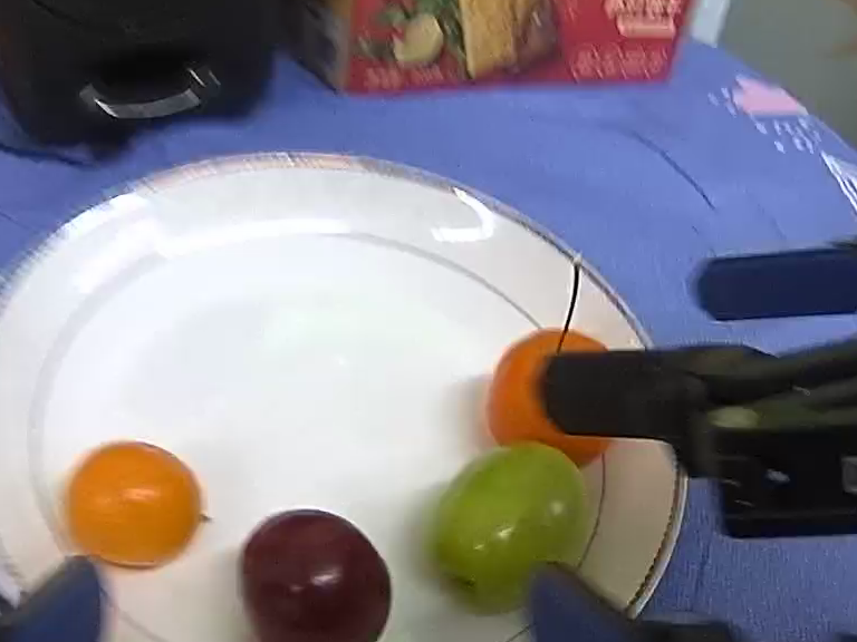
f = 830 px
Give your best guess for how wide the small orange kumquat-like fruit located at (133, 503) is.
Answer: 3.4 cm
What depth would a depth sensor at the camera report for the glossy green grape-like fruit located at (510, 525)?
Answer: 18.6 cm
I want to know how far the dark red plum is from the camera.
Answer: 17.0 cm
